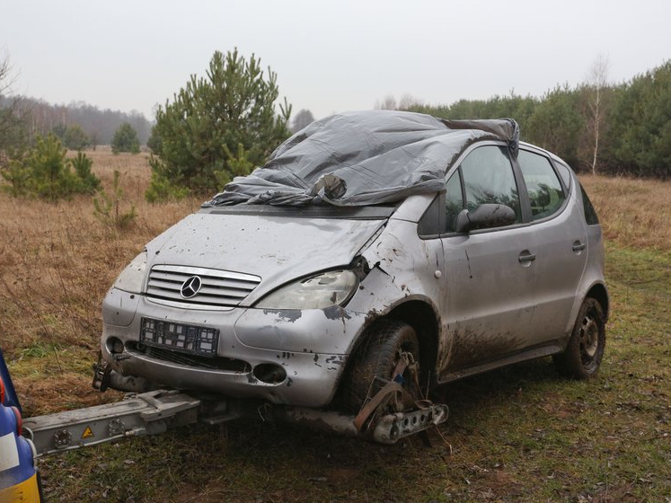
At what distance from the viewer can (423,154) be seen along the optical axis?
4.17 m

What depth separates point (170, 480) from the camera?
343cm

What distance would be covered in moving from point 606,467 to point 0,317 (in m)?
4.95

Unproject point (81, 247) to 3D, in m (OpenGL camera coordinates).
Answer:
(-3.58, 0.06, -9.56)

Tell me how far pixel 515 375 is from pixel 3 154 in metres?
19.9

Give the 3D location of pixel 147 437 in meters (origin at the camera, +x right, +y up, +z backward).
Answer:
(-1.09, -1.08, -3.94)

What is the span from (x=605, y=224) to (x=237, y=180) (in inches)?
573

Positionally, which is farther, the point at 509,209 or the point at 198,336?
the point at 509,209

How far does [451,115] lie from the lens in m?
60.9

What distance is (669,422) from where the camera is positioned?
14.9 feet

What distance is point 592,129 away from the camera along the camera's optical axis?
42.4 metres

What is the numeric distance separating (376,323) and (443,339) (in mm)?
566

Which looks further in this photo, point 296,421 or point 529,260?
point 529,260

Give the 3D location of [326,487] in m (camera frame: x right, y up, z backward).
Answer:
(-0.05, -1.19, -3.42)

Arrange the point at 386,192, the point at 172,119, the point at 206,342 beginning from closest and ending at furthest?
the point at 206,342 → the point at 386,192 → the point at 172,119

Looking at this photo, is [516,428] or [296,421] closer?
[296,421]

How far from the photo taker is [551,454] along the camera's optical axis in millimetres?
3990

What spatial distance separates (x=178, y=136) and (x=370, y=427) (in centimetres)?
1251

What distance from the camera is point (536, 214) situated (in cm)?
480

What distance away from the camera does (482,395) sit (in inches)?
195

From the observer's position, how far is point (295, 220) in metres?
3.83

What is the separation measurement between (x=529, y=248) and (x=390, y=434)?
1.91 meters

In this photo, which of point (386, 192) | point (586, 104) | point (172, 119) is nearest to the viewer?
point (386, 192)
